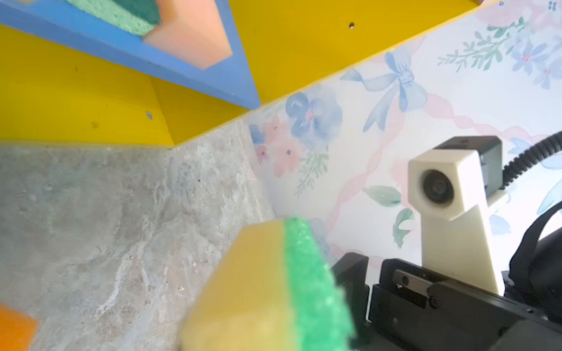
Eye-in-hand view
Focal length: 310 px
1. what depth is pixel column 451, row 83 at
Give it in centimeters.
68.7 centimeters
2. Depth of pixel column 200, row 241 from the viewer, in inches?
17.2 inches
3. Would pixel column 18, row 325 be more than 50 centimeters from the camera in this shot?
nope
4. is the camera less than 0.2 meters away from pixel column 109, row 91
nope
